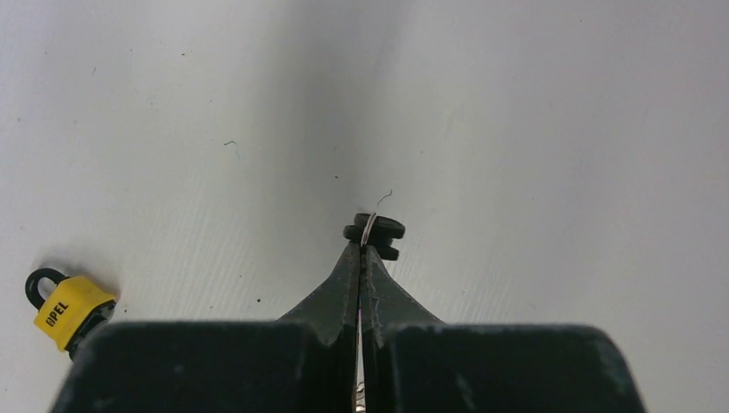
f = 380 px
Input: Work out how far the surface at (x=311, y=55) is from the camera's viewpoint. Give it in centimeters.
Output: 32.0
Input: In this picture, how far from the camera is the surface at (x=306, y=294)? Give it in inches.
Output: 12.7
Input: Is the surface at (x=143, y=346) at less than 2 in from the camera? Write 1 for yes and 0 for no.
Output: 1
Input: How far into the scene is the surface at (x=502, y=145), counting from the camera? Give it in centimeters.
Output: 33.1
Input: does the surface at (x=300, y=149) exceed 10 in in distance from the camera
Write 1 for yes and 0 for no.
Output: 1
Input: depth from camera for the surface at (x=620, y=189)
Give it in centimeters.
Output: 33.9
